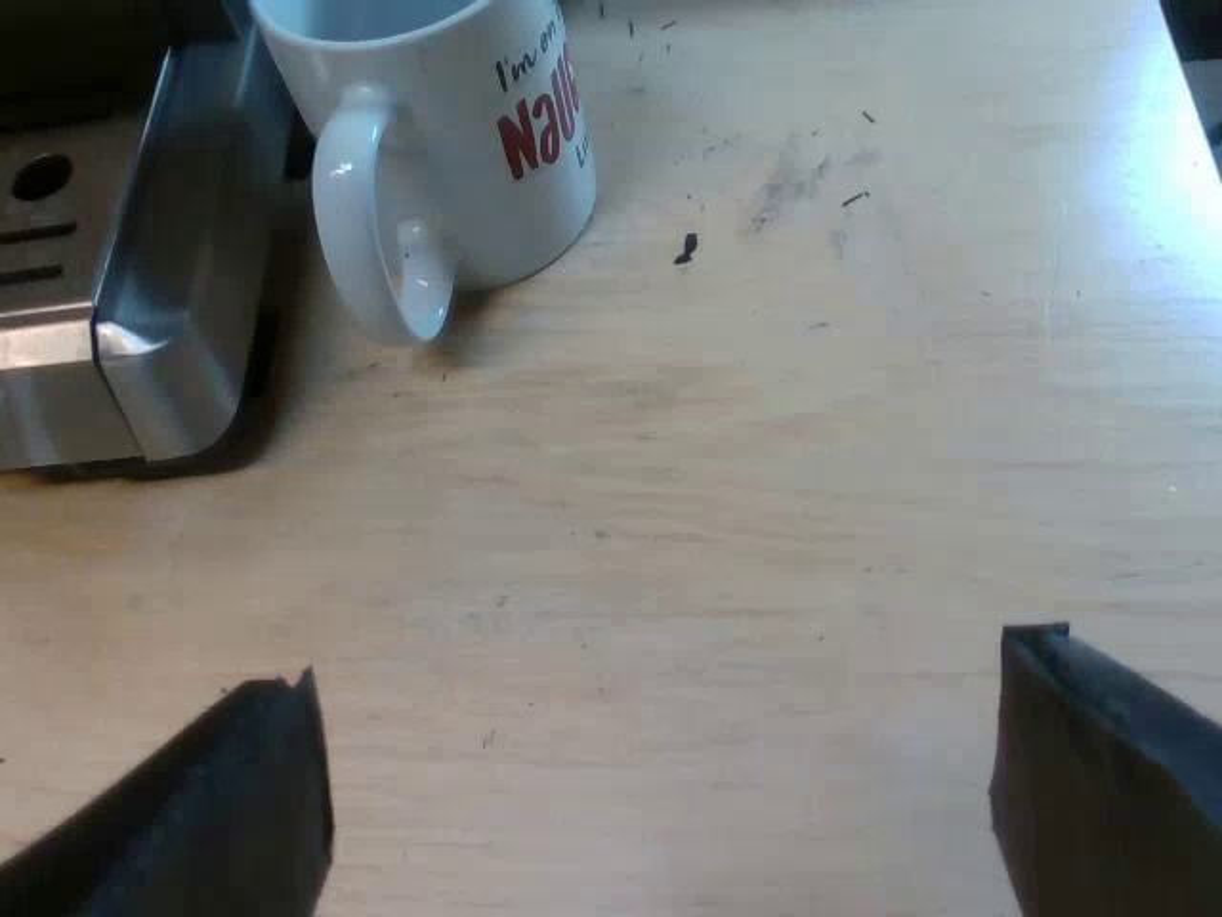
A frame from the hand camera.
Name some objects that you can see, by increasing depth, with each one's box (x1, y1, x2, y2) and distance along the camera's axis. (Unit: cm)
white mug: [252, 0, 596, 342]; 32.7 cm
silver metal coffee machine: [0, 0, 294, 470]; 35.0 cm

